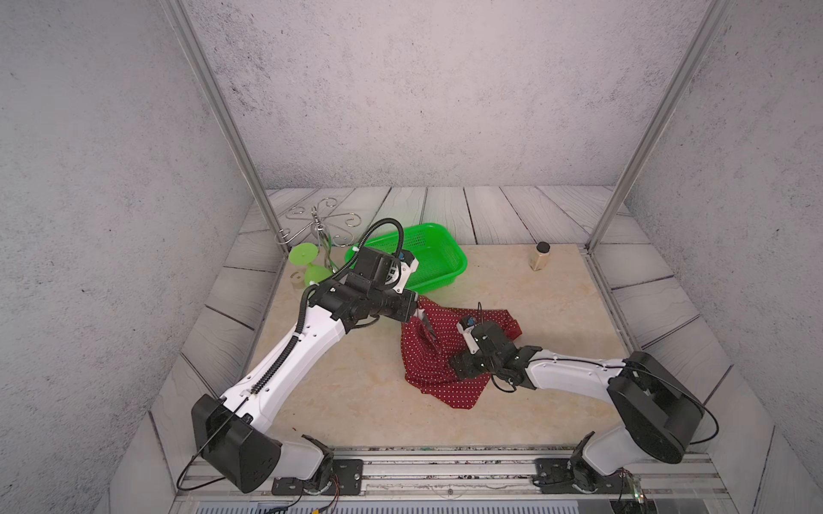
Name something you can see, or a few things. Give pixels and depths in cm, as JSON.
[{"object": "small clear glass cup", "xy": [298, 281], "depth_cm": 99.9}, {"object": "small spice jar black lid", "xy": [538, 263], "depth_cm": 112.4}]
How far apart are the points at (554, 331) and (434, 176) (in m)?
0.621
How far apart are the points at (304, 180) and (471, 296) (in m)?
0.675
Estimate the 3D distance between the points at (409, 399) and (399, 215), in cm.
62.9
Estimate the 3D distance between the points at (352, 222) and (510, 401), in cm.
66.0
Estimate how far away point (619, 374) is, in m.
0.487
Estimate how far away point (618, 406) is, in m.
0.463
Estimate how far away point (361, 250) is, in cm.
57.9
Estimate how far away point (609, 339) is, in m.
0.990
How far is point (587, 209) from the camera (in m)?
1.156
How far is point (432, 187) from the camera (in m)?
1.083
